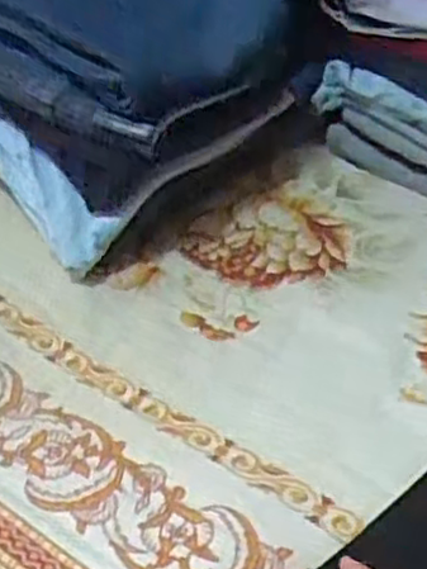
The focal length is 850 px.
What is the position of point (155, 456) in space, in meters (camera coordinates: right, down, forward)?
(-0.039, 0.114, 0.554)

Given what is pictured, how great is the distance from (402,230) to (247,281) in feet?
0.54

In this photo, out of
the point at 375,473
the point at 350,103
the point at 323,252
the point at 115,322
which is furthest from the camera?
the point at 350,103

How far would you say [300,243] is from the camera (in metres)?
0.77

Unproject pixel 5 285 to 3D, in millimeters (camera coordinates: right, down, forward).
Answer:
(-170, 1, 687)

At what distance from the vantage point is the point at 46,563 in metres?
0.48

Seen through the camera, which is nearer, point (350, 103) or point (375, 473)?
point (375, 473)

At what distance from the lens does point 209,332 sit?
26.87 inches

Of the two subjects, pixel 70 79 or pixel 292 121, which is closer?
pixel 70 79

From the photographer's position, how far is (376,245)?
30.75 inches

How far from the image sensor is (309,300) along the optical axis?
0.71 metres

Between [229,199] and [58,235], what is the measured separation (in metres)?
0.18

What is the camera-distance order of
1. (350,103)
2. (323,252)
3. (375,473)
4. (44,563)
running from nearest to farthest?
(44,563), (375,473), (323,252), (350,103)

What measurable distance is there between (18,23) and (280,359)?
1.119 ft

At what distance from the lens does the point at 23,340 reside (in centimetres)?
64.1

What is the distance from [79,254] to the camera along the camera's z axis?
0.69m

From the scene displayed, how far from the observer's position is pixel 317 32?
2.670 ft

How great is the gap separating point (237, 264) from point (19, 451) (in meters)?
0.28

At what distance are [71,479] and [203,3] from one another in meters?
0.48

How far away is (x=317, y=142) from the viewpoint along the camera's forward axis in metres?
0.89

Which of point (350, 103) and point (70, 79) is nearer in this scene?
point (70, 79)

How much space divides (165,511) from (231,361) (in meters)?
0.16

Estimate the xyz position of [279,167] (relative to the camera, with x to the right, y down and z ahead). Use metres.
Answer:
(0.065, -0.115, 0.850)
